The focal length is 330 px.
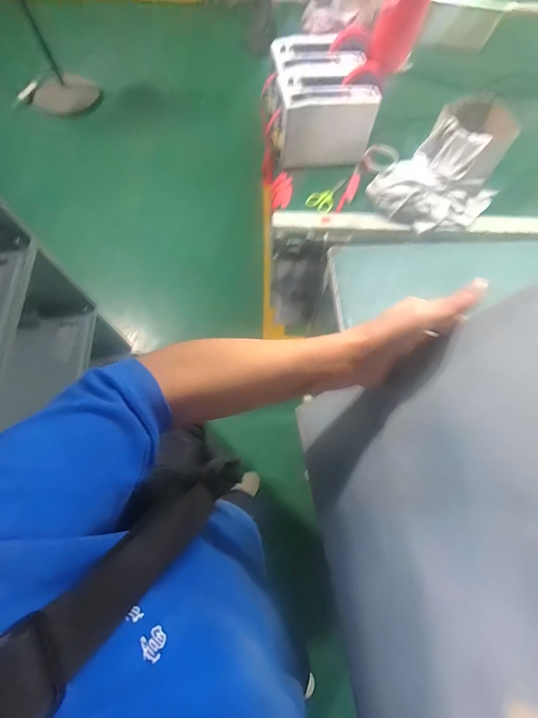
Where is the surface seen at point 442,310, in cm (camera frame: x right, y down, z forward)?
(12.4, -3.5, 23.2)

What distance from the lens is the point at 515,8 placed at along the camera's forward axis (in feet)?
3.271

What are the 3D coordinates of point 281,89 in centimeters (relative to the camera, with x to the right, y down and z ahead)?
(2.9, -60.3, 73.0)

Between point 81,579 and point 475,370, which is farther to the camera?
point 475,370

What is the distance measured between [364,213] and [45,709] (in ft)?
2.775

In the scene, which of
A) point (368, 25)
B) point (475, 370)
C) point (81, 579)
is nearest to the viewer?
point (81, 579)

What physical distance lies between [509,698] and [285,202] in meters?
0.832

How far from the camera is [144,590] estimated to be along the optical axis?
20.3 cm

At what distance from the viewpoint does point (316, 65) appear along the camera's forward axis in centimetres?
76.3

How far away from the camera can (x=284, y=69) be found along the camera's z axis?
2.453 ft

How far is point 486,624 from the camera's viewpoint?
204 mm

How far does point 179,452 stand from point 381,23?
1227mm

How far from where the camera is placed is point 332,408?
1.115 ft

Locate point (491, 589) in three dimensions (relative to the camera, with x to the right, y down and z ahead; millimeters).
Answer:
(139, 144, 203)

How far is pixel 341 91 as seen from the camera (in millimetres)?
714

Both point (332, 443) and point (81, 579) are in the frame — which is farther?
point (332, 443)

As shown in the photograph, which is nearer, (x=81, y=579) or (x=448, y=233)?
(x=81, y=579)

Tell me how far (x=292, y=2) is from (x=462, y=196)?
96.1cm

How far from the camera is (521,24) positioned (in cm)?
101.9

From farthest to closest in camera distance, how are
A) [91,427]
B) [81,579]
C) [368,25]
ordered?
[368,25], [91,427], [81,579]

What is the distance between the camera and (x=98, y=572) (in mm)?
181

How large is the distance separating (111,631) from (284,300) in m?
0.858

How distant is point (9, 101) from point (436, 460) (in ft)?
8.362
